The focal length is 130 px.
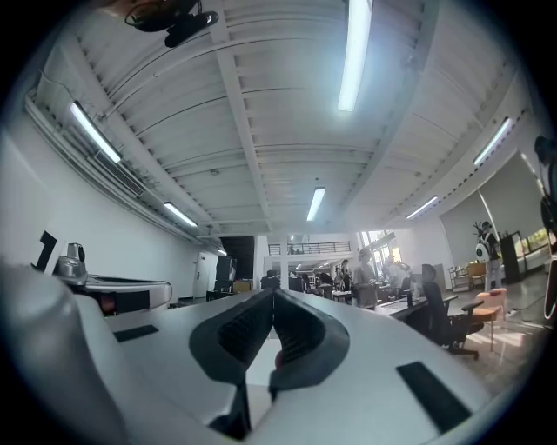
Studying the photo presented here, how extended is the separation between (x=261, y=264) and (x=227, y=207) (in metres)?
2.528

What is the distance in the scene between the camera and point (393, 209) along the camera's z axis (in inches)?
125.90

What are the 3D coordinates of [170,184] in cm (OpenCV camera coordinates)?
(-203.4, -78.4, 209.9)

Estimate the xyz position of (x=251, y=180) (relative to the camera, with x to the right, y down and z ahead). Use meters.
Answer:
(-0.443, -0.822, 2.326)

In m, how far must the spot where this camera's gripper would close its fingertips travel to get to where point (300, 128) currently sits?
1.873

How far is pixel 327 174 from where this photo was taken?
7.081 ft

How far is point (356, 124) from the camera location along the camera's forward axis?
4.251ft

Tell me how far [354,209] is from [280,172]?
2.395 metres

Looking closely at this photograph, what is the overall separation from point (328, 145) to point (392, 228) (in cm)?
438.0

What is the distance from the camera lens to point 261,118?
4.351 ft

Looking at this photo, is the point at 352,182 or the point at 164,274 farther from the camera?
the point at 164,274

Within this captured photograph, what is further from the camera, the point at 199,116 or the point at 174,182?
the point at 174,182

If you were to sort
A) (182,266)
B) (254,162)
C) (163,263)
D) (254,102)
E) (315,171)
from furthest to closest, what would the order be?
(182,266) > (163,263) > (315,171) > (254,162) > (254,102)

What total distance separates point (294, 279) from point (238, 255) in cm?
240.1

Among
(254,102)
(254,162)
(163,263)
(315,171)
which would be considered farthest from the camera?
(163,263)

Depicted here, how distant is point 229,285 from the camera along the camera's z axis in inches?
147.31

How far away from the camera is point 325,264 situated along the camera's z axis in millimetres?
6772

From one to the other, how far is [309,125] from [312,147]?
0.336 meters

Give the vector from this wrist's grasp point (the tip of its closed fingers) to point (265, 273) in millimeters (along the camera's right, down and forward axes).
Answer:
(-397, 1862, 4921)

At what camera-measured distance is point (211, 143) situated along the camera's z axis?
5.192 ft

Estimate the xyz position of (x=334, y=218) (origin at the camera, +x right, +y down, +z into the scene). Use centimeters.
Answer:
(168.9, -18.4, 355.8)

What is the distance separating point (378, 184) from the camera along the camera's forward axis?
2288 millimetres

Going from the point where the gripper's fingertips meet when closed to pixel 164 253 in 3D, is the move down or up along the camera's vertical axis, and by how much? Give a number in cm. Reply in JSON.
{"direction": "down", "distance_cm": 84.2}

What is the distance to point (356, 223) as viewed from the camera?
159.58 inches

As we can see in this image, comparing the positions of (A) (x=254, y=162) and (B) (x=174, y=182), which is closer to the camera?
(A) (x=254, y=162)

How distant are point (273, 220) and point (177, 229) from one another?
9.953ft

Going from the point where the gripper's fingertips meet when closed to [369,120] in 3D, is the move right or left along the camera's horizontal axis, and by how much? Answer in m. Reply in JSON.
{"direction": "right", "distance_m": 1.213}
